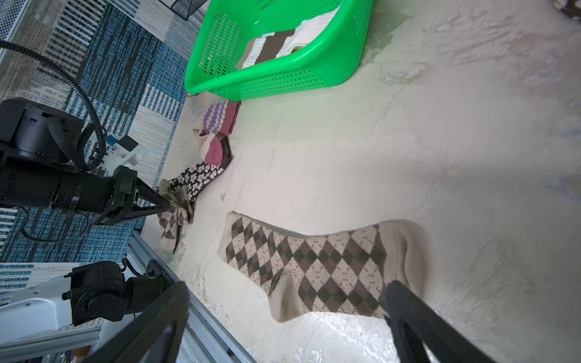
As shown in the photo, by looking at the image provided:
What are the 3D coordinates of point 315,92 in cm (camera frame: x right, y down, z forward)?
(4.4, -12.8, 32.0)

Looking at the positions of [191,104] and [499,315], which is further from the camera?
[191,104]

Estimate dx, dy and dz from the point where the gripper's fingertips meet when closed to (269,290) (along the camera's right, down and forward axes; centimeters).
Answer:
(-2.4, 8.8, 18.0)

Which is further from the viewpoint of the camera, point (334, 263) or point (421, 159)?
point (334, 263)

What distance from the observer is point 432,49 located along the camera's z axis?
0.738 ft

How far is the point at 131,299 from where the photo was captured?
39.1 centimetres

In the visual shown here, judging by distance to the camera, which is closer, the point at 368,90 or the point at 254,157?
the point at 368,90

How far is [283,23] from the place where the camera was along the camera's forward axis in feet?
1.393

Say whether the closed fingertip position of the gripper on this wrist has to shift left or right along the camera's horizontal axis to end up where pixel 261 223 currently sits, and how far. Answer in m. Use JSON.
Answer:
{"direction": "left", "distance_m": 0.040}

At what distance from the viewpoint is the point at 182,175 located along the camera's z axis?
483 mm

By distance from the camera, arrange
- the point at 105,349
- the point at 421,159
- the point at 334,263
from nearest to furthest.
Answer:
the point at 105,349 < the point at 421,159 < the point at 334,263

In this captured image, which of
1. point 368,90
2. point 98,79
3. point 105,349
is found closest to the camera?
point 105,349

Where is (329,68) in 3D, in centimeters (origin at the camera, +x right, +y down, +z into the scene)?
(5.3, -12.8, 25.1)

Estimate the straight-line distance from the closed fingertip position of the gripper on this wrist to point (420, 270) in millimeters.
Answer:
149

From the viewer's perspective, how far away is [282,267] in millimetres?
274

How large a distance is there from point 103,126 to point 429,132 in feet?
2.574

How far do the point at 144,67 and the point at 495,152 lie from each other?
0.843m

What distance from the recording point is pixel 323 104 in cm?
30.2

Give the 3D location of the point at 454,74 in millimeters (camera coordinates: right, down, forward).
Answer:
(169, -99, 206)

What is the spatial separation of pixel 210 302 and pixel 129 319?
341 mm

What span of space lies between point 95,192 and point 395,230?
0.409 m

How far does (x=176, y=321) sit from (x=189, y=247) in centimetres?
39.0

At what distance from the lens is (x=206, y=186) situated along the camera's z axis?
454 millimetres

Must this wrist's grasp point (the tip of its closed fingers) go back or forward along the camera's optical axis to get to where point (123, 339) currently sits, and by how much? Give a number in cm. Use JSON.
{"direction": "back", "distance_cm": 3.2}

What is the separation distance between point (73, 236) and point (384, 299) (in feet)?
2.596

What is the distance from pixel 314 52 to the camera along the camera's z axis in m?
0.206

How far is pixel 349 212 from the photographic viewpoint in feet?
0.782
